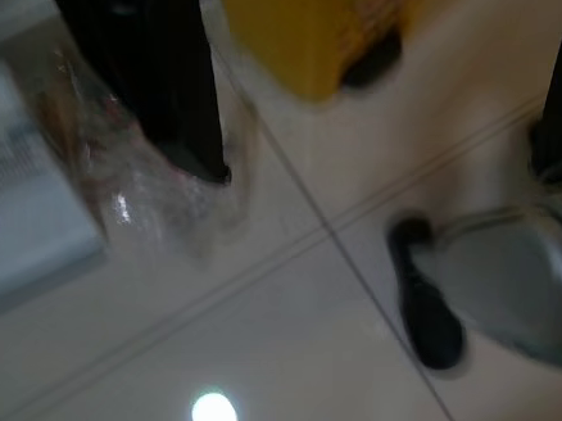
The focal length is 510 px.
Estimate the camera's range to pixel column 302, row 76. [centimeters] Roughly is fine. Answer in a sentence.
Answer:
The z-distance from the camera to pixel column 302, row 76 is 59 centimeters.
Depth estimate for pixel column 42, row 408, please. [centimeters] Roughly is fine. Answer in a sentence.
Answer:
From the lens, pixel column 42, row 408 is about 56 centimeters away.
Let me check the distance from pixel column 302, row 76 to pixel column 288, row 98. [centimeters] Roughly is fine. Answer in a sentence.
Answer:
The estimated distance from pixel column 288, row 98 to pixel column 302, row 76 is 7 centimeters.
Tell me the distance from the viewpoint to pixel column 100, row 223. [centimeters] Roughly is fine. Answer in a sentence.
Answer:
From where the picture was taken, pixel column 100, row 223 is about 58 centimeters away.
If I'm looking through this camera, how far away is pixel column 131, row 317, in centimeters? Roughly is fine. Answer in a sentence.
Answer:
The camera depth at pixel column 131, row 317 is 58 centimeters.
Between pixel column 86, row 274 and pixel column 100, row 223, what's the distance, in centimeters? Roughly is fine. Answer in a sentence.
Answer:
In the real scene, pixel column 86, row 274 and pixel column 100, row 223 are separated by 6 centimeters, point to point.
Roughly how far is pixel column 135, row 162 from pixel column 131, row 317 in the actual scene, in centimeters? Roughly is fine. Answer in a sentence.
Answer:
The distance of pixel column 135, row 162 from pixel column 131, row 317 is about 17 centimeters.
